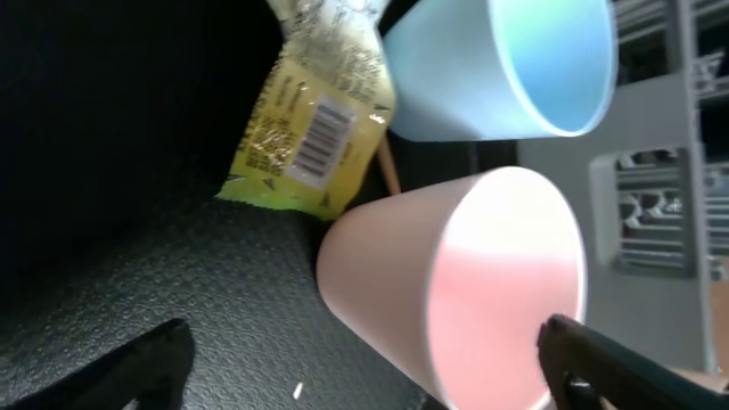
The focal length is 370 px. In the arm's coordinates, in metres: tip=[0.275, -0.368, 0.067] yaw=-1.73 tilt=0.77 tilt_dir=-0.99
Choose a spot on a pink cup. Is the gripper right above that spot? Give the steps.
Pink cup: at (403, 273)
Where the gripper would land: (265, 291)
Offset right in the image ≈ 0.012 m
Offset up in the image ≈ 0.016 m
Image right, in the arm's axes = (cos(yaw), sin(yaw)) = (cos(-1.73), sin(-1.73)) = (-0.159, -0.987)
Image up, in the arm's axes = (-sin(yaw), cos(yaw)) = (0.987, -0.159)
Move = offset right * image right + offset up * image up = 0.012 * (-0.159, -0.987) + 0.016 * (0.987, -0.159) = (0.014, -0.014) m
Target = tip + move = (0.275, -0.368) + (0.014, -0.014) = (0.289, -0.382) m
Length of the move = sqrt(0.014^2 + (-0.014)^2) = 0.01980 m
Lined up (within 0.02 m)? 0.01980 < 0.02, so yes
